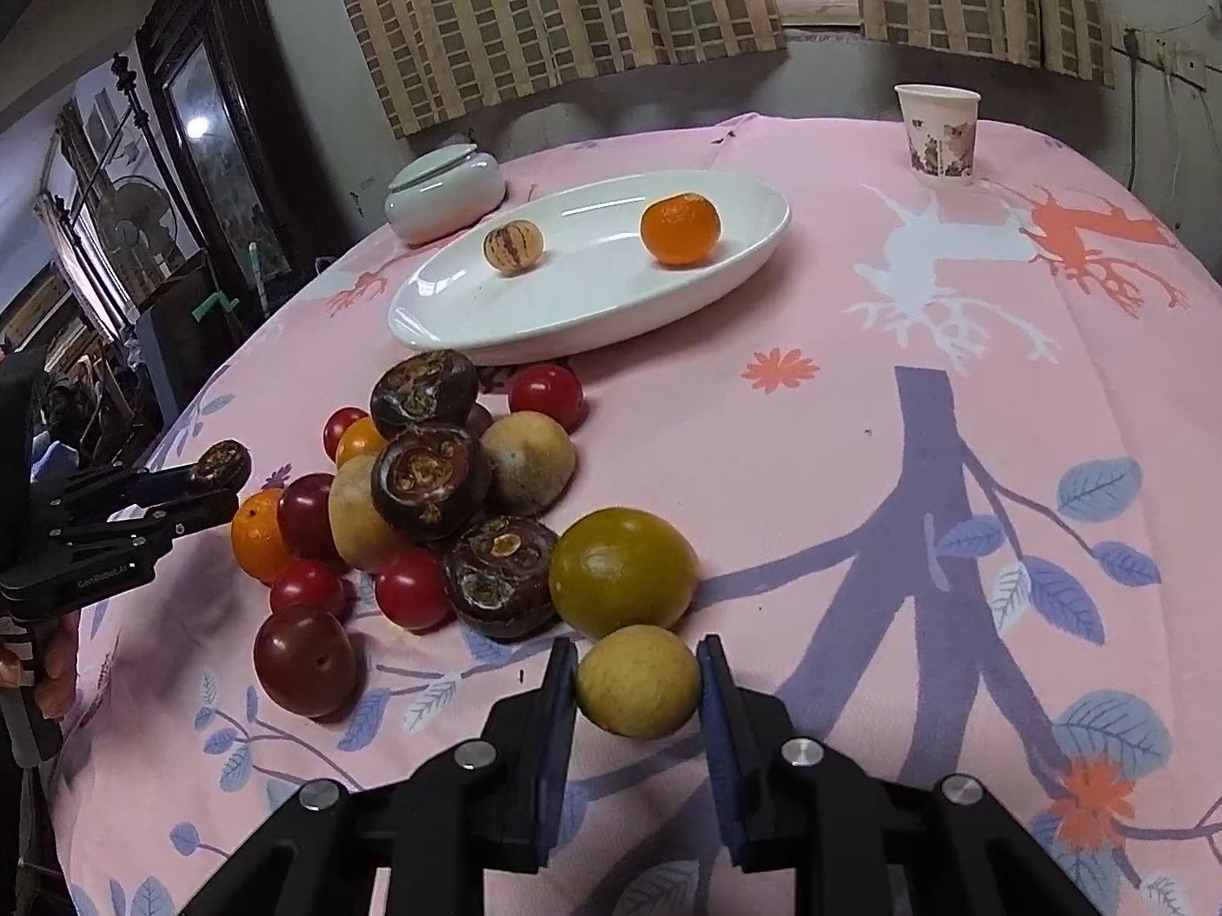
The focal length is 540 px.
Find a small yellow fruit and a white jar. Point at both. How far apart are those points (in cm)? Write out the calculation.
Small yellow fruit: pixel (640, 681), depth ≈ 10.4 cm
White jar: pixel (456, 183), depth ≈ 45.2 cm
Offset in the image plane ≈ 42.4 cm
Depth offset = 45.2 - 10.4 = 34.8 cm
Total distance = √(offset in the image plane² + depth offset²) = √(42.4² + 34.8²) = 54.9 cm
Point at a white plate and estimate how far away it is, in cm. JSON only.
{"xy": [596, 289], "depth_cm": 29.6}
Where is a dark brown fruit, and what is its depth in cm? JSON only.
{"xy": [500, 560], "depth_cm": 16.1}
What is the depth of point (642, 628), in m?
0.115
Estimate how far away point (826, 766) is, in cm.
7.1
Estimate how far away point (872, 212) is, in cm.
30.0
